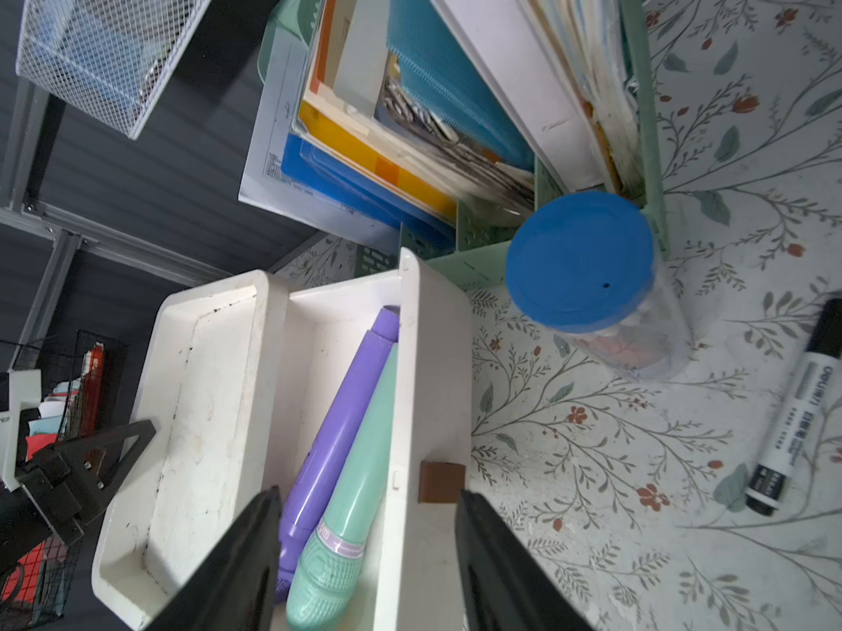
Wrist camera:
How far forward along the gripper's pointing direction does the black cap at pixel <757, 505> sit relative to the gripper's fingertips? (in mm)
98 mm from the fingertips.
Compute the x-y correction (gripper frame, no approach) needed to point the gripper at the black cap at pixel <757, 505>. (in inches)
The sideways and vertical offset from the gripper's axis to the black cap at pixel <757, 505> is 10.2 in to the right and 5.1 in down.
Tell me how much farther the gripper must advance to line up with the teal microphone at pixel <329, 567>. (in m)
The teal microphone at pixel <329, 567> is 0.081 m ahead.
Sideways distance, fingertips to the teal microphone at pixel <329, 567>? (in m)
Probably 0.031 m to the left.
